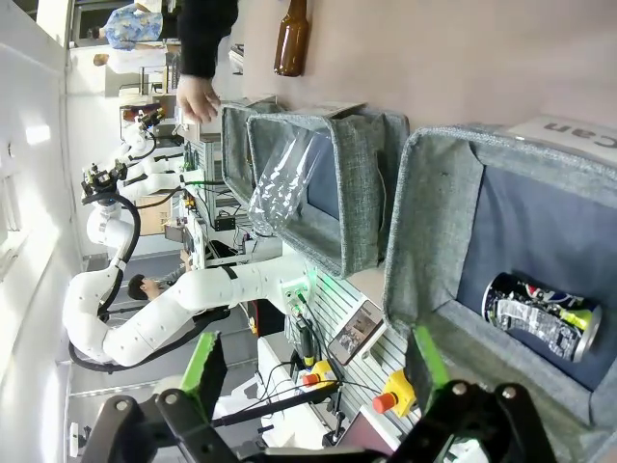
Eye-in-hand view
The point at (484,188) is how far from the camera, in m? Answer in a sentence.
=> Seen from the camera, the point at (484,188) lies at a depth of 0.32 metres.
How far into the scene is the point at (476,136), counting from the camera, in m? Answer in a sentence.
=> The distance from the camera to the point at (476,136) is 0.24 metres.
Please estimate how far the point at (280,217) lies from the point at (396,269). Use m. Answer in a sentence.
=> The estimated distance from the point at (396,269) to the point at (280,217) is 0.32 metres.
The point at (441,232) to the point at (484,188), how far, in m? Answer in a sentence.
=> The distance from the point at (441,232) to the point at (484,188) is 0.08 metres.
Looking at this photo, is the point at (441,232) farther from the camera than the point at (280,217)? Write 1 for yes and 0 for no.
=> 0
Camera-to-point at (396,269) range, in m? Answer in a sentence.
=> The distance from the camera to the point at (396,269) is 0.37 metres.
